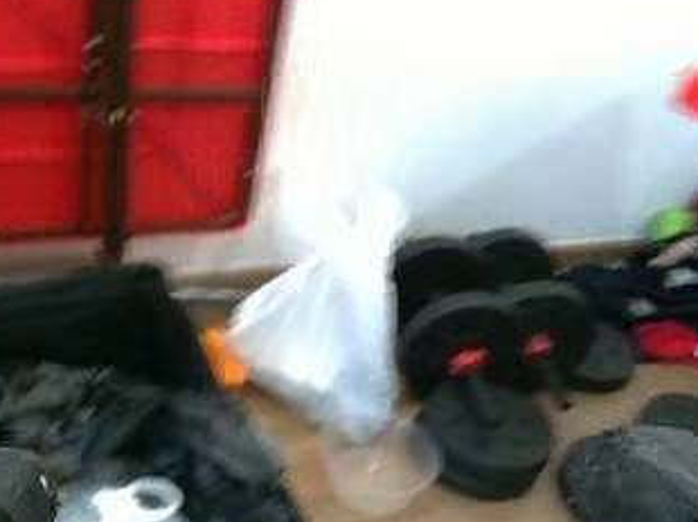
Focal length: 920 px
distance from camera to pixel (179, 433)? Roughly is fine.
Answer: 94 centimetres.
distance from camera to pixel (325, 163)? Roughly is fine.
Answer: 143 centimetres.
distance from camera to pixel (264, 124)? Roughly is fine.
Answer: 127 centimetres.
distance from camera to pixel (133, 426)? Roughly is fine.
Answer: 94 centimetres.
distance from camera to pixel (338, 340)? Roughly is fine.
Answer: 129 centimetres.
